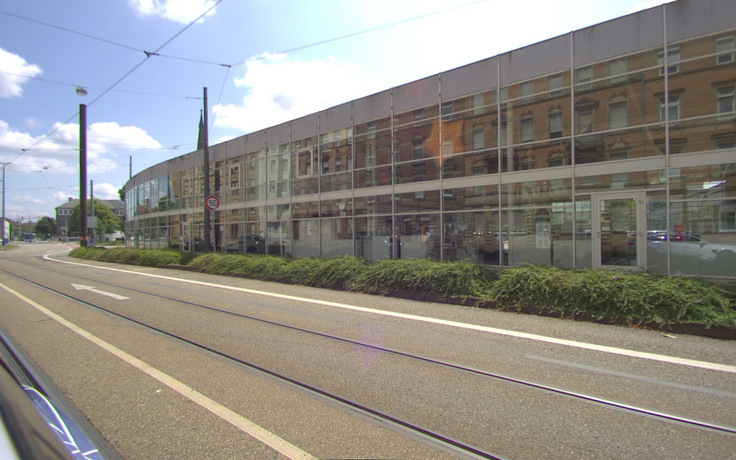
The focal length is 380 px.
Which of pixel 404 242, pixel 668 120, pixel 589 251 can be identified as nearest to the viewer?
pixel 668 120

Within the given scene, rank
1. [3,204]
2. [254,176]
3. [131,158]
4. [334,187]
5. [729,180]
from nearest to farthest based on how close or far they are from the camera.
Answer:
[334,187] < [254,176] < [729,180] < [131,158] < [3,204]

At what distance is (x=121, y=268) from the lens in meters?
18.5

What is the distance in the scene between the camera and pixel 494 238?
25.9 metres

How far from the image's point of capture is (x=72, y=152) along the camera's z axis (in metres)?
19.6

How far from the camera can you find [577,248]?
11966 mm

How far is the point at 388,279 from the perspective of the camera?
948 centimetres

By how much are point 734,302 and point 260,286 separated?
10.1 meters

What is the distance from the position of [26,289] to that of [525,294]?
13.5m

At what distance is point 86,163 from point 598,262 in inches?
1520

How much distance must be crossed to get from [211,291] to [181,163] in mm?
20939

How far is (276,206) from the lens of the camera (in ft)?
66.8

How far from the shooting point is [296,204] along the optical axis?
1934 centimetres

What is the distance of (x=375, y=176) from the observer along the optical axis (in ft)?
57.3

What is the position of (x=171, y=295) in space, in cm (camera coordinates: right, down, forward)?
(-474, 161, 952)

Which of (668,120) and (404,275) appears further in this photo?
(668,120)

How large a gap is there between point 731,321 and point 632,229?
5431 millimetres

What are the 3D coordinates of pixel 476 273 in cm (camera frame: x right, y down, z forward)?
(248, 96, 833)

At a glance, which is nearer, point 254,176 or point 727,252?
point 727,252

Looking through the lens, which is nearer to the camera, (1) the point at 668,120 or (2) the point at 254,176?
(1) the point at 668,120

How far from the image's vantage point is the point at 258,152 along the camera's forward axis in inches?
847

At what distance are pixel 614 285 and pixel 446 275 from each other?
3167mm

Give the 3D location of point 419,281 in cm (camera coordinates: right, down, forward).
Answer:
(131, 119, 878)
